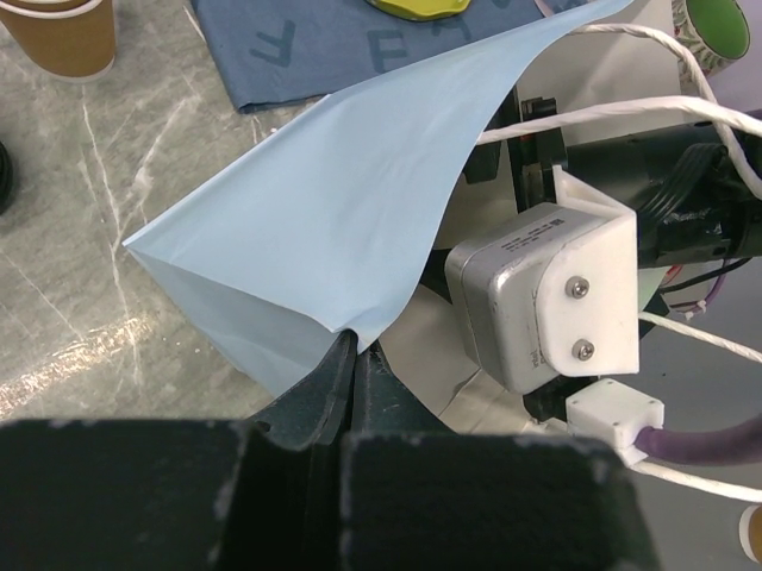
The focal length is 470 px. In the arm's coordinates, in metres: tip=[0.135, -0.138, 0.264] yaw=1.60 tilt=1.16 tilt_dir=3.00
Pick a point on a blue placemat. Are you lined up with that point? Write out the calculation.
Blue placemat: pixel (281, 52)
Where the gripper would land, going straight down: (262, 379)
Error right in the picture ≈ -0.006 m (as if seen from straight overhead; perspective puts the point's pixel right of the landing spot)
Error up in the picture ≈ 0.300 m
Picture right, in the arm's axes = (cos(yaw), sin(yaw)) = (cos(1.60), sin(1.60)) = (-0.029, 1.000)
Picture up, in the arm's axes = (-sin(yaw), cos(yaw)) = (-1.000, -0.029)
Move = error right × picture right + error up × picture up = -0.006 × (-0.029, 1.000) + 0.300 × (-1.000, -0.029) = (-0.300, -0.015) m
New position = tip + move = (0.135, -0.138) + (-0.300, -0.015) = (-0.165, -0.153) m
Length of the move = √((-0.300)² + (-0.015)²) = 0.300 m
Lined up (within 0.02 m)? 0.300 ≥ 0.02, so no
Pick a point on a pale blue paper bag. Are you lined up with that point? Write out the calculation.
Pale blue paper bag: pixel (303, 244)
Where the gripper would land, going straight down: (262, 379)
Error right in the picture ≈ -0.016 m (as if seen from straight overhead; perspective puts the point's pixel right of the landing spot)
Error up in the picture ≈ 0.037 m
Picture right, in the arm's axes = (cos(yaw), sin(yaw)) = (cos(1.60), sin(1.60)) = (-0.029, 1.000)
Picture up, in the arm's axes = (-sin(yaw), cos(yaw)) = (-1.000, -0.029)
Move = error right × picture right + error up × picture up = -0.016 × (-0.029, 1.000) + 0.037 × (-1.000, -0.029) = (-0.037, -0.017) m
New position = tip + move = (0.135, -0.138) + (-0.037, -0.017) = (0.098, -0.155) m
Length of the move = √((-0.037)² + (-0.017)²) = 0.041 m
Lined up (within 0.02 m)? 0.041 ≥ 0.02, so no
